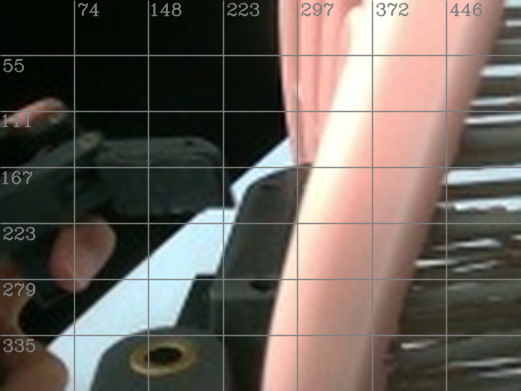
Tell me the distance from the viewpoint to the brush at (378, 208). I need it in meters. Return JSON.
{"answer_m": 0.058}

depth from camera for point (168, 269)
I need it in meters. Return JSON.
{"answer_m": 0.474}

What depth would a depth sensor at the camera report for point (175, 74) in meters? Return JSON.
{"answer_m": 1.129}

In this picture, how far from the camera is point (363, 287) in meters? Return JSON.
{"answer_m": 0.060}

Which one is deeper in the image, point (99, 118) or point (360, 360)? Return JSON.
{"answer": "point (99, 118)"}

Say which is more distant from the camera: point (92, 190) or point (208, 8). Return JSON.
{"answer": "point (208, 8)"}

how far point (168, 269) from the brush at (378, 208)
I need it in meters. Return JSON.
{"answer_m": 0.423}

